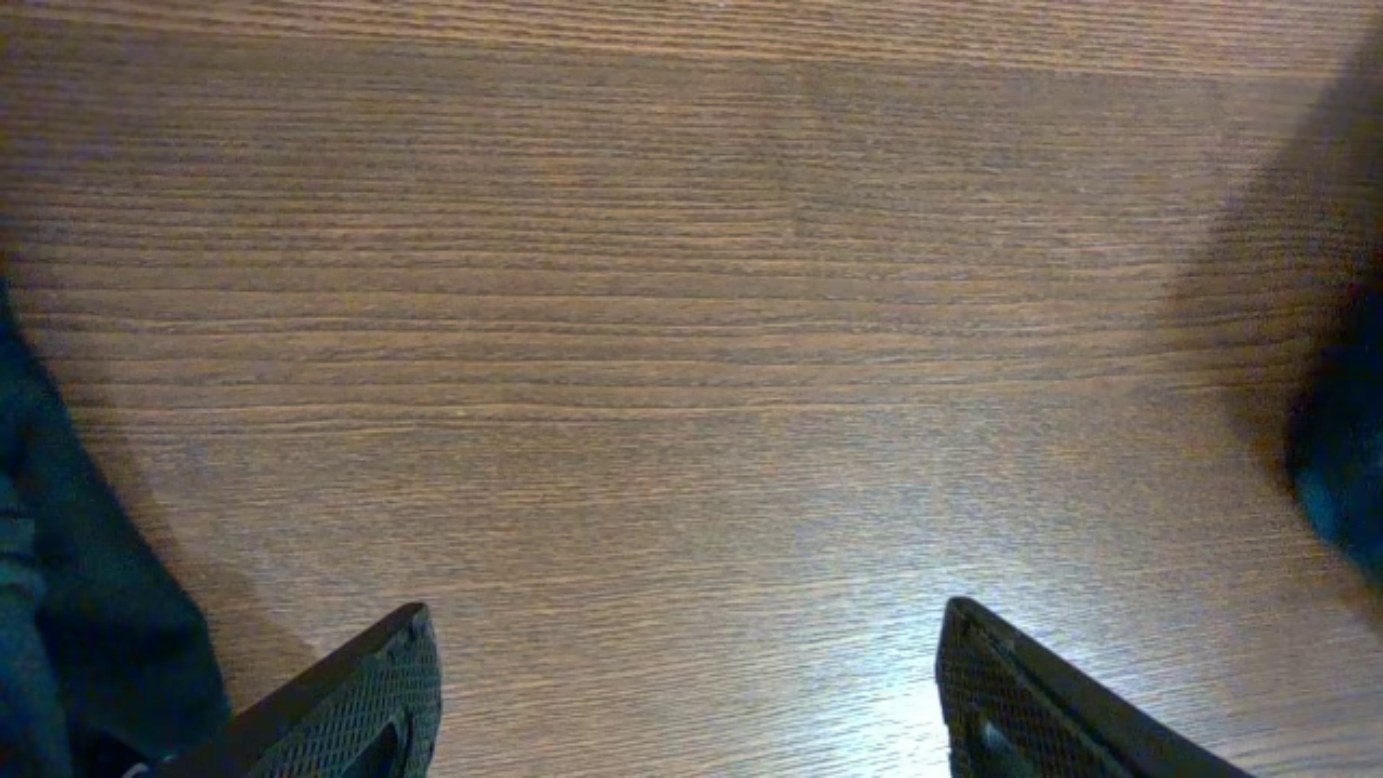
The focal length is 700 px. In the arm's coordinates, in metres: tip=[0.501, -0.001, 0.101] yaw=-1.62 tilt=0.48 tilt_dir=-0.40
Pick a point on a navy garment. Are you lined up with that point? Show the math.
Navy garment: pixel (113, 692)
Going straight down, the gripper lands at: (623, 504)
Offset right in the picture ≈ -0.125 m
Offset up in the picture ≈ -0.041 m
Picture right, in the arm's axes = (cos(yaw), sin(yaw)) = (cos(-1.62), sin(-1.62)) = (-0.049, -0.999)
Picture up, in the arm's axes = (-sin(yaw), cos(yaw)) = (0.999, -0.049)
Move = offset right × picture right + offset up × picture up = -0.125 × (-0.049, -0.999) + (-0.041) × (0.999, -0.049) = (-0.035, 0.127) m
Goal = tip + move = (0.501, -0.001) + (-0.035, 0.127) = (0.466, 0.126) m
Length of the move = √((-0.035)² + 0.127²) = 0.132 m
Lined up (within 0.02 m)? 0.132 ≥ 0.02, so no
